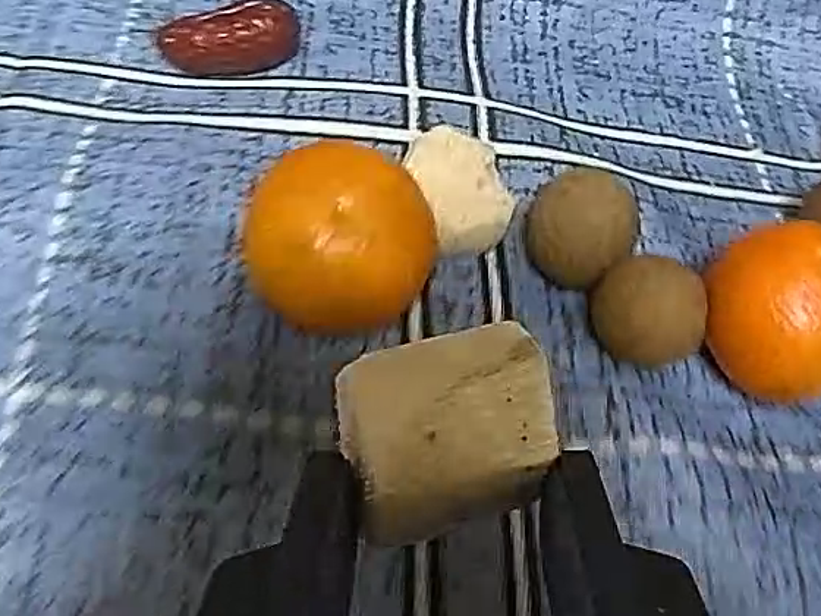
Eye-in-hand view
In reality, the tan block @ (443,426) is 0.027 metres wide.
